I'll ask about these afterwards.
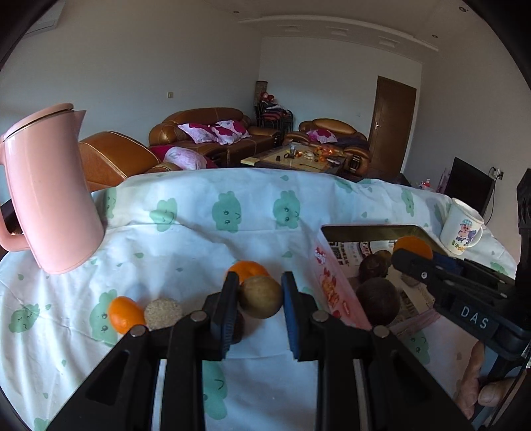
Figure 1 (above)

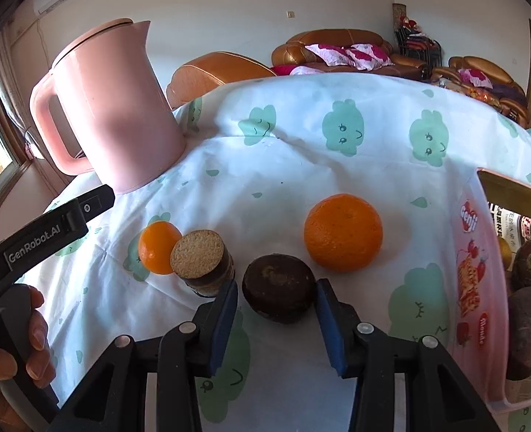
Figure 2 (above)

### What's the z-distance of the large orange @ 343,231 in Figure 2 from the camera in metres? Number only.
0.112

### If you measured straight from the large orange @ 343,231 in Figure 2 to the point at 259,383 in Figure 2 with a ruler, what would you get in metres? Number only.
0.091

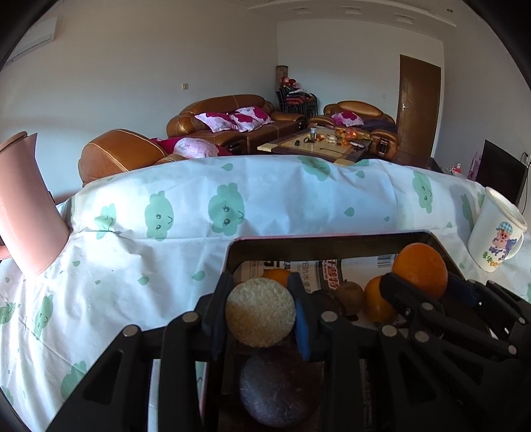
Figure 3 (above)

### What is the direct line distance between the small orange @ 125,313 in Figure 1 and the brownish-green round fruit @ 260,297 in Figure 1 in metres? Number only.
0.128

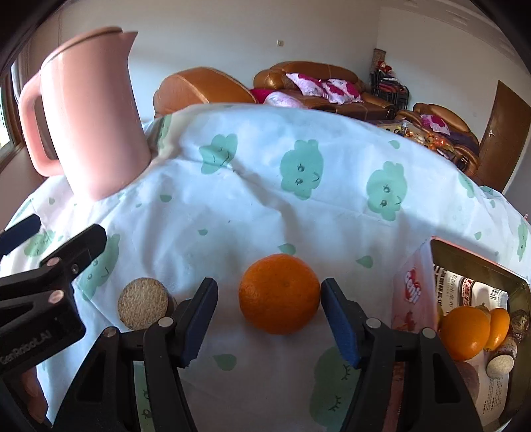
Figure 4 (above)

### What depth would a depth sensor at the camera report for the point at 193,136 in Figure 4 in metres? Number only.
0.221

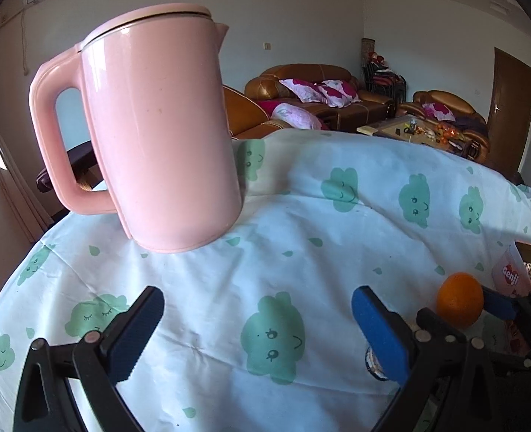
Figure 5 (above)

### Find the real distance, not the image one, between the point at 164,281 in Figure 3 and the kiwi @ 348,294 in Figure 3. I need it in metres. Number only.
0.166

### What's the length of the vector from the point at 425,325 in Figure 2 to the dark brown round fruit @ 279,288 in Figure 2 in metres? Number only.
0.086

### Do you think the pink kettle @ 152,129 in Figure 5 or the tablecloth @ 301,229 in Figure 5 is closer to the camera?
pink kettle

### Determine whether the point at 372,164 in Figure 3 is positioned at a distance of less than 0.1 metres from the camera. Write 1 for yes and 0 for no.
0

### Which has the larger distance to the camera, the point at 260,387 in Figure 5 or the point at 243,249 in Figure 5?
point at 243,249 in Figure 5

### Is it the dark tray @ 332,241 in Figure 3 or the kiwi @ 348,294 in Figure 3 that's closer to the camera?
kiwi

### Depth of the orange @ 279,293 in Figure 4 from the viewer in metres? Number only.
0.099

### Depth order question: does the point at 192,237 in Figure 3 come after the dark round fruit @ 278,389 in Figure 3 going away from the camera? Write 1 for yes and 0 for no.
1

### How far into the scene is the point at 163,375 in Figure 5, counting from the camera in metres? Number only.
0.111

